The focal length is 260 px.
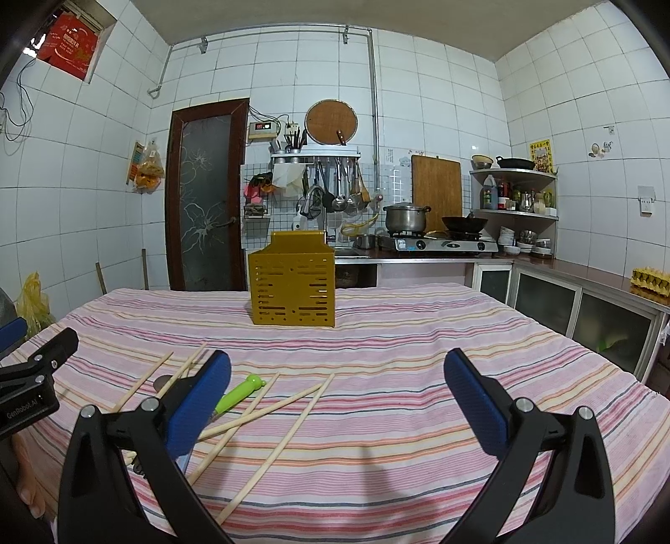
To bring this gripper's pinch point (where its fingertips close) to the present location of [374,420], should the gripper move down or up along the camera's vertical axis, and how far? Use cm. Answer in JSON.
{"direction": "down", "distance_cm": 10.2}

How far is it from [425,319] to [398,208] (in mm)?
1080

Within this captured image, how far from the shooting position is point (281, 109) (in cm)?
154.8

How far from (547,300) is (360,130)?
1656 mm

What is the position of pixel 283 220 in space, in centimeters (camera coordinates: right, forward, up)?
(-35.8, 170.7, 36.7)

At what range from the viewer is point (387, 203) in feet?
5.751

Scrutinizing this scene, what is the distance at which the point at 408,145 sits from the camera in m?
1.700

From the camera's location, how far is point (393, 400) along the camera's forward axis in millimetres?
244

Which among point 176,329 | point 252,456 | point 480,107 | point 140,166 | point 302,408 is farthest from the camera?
point 480,107

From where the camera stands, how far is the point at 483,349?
0.320 m

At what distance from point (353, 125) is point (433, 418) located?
6.060 feet

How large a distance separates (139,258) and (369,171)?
1866 millimetres

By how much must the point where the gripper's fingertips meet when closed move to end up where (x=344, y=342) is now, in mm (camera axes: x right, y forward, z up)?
(12, 250, -66)

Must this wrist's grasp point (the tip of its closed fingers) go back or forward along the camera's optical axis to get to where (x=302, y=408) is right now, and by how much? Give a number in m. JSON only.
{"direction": "forward", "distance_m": 0.105}

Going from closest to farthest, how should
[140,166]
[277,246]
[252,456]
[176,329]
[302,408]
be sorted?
[252,456], [302,408], [176,329], [277,246], [140,166]

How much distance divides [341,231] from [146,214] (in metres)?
1.535

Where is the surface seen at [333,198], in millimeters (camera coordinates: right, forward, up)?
(-18, 1576, 482)

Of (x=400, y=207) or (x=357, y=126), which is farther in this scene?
(x=357, y=126)

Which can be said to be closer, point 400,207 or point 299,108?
point 400,207

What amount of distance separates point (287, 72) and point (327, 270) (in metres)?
1.881

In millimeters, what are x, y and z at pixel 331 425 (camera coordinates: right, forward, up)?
(-5, 210, -140)

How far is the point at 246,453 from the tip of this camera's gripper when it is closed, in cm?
14.1

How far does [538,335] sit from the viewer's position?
320 millimetres

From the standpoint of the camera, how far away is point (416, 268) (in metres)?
1.315

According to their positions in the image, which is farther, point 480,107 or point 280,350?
point 480,107

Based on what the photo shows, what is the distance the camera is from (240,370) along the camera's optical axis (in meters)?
0.296

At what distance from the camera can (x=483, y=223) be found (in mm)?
1433
